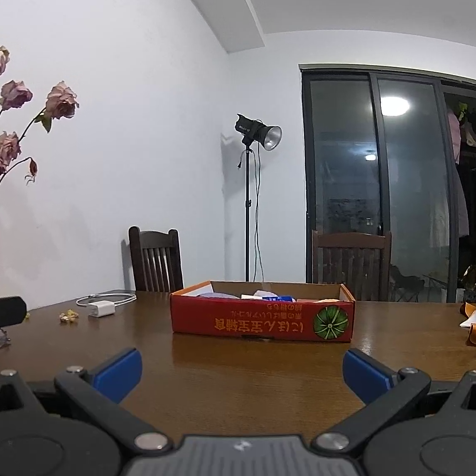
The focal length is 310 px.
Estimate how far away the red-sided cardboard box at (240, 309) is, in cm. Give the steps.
Actual size ≈ 31.8 cm
Opposite edges: (171, 307), (354, 313)
Size in pixels = √((354 - 171)² + (313 - 307)²) = 183 px
Distance = focal length · actual size / size in pixels = 310 · 31.8 / 183 = 53.9 cm
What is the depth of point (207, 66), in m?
1.722
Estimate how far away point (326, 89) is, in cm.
203.2
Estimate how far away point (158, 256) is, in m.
1.293
